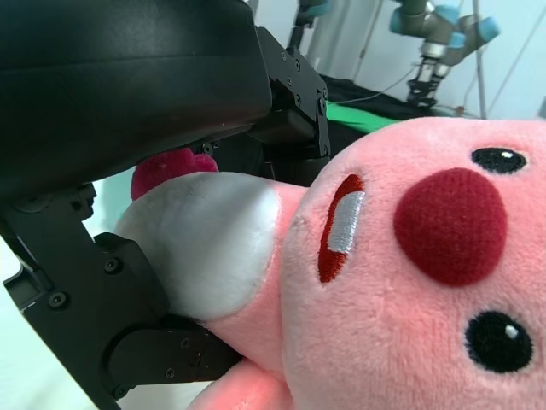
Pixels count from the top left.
I'd like the distance from the camera to the spot at pixel (146, 324). Roughly is fine.
The camera is 8 cm from the spot at pixel (146, 324).
What's the range from the camera to the spot at pixel (373, 370)? Roughly is fine.
Roughly 6 cm from the viewpoint.
Between the spot at pixel (325, 45) and the spot at pixel (252, 72), which is at greater depth?
The spot at pixel (325, 45) lies farther out.
Pick the farther one: the spot at pixel (104, 316) or the spot at pixel (459, 92).
Probably the spot at pixel (459, 92).
Depth of the spot at pixel (244, 227) from the viewer? Roughly is fine.
Approximately 9 cm.
What is the distance between the spot at pixel (244, 227) and the spot at pixel (252, 72), measured point to point? Roughly is fine.
Around 4 cm.
